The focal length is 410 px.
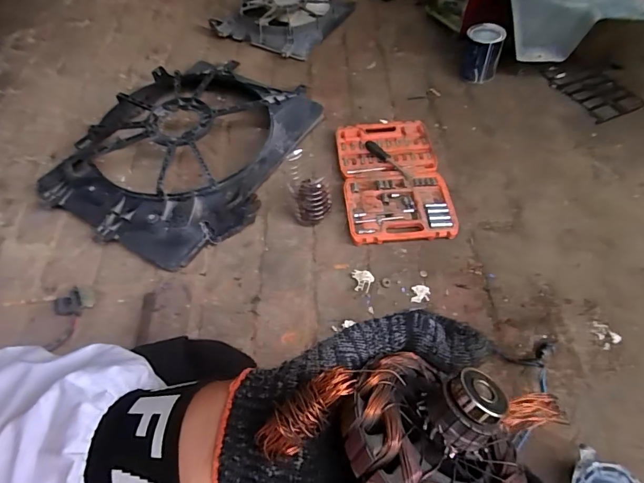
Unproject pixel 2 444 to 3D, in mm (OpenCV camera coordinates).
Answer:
(-173, 111, 221)

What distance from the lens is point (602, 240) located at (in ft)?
2.982

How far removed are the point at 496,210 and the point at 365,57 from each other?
703 millimetres

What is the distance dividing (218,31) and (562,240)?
49.67 inches

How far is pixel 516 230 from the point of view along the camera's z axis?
941 mm

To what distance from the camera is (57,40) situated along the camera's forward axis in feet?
4.878

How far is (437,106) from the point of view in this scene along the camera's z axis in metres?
1.183

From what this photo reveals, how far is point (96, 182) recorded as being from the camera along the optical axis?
0.982 metres

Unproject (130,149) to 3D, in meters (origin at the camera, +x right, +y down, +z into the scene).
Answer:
(-0.533, -0.258, 1.132)

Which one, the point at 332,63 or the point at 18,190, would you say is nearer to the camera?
the point at 18,190

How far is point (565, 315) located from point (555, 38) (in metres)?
0.778

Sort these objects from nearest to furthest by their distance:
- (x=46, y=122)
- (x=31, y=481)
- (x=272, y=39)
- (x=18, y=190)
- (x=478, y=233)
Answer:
(x=31, y=481), (x=478, y=233), (x=18, y=190), (x=46, y=122), (x=272, y=39)

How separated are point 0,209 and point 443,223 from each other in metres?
1.090

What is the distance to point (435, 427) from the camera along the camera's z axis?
15.9 centimetres

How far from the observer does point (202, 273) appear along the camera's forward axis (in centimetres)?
90.8

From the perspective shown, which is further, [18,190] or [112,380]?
[18,190]

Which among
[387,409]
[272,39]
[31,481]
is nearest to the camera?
[387,409]

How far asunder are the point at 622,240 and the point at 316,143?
0.770m

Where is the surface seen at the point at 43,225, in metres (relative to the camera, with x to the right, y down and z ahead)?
(-0.689, -0.038, 1.003)

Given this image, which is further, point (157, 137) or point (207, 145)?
point (207, 145)

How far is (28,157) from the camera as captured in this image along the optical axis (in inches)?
44.36

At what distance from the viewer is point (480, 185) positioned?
1.005 metres

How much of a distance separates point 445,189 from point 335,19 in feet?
2.640
